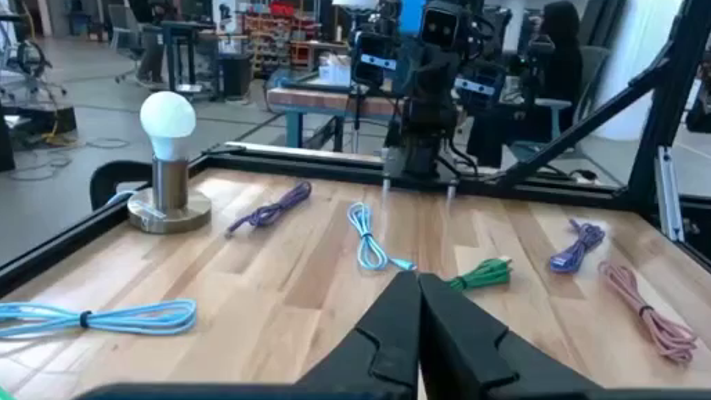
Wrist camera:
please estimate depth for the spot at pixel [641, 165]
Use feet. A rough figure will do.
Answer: 2 feet
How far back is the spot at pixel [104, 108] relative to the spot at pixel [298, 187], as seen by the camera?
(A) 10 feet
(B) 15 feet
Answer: (B) 15 feet
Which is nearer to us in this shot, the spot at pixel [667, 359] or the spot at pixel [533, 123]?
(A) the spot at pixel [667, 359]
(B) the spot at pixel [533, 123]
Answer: (A) the spot at pixel [667, 359]
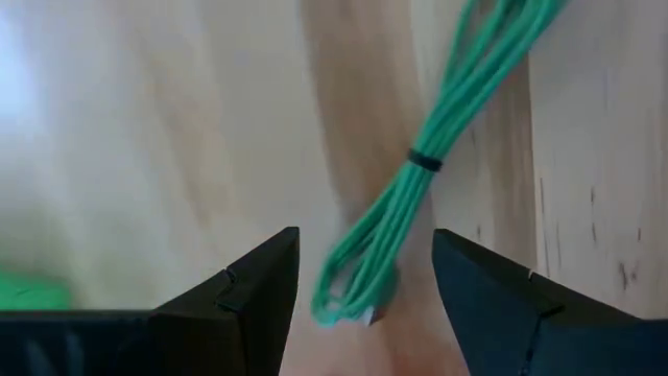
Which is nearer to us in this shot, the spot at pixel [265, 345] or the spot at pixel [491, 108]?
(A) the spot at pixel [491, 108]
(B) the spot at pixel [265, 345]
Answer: (B) the spot at pixel [265, 345]
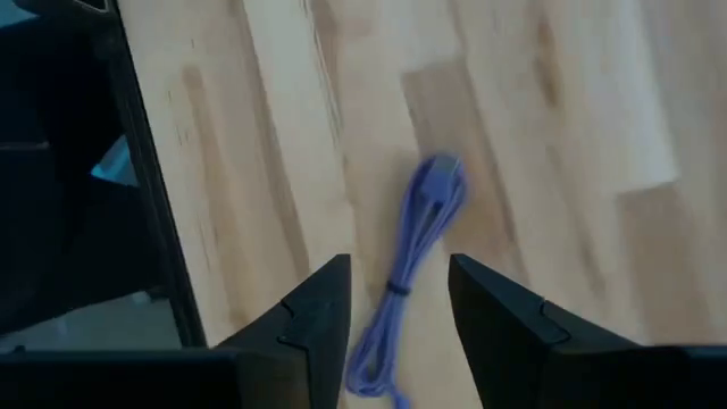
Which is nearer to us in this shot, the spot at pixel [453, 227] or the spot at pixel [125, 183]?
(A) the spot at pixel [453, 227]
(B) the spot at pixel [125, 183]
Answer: (A) the spot at pixel [453, 227]
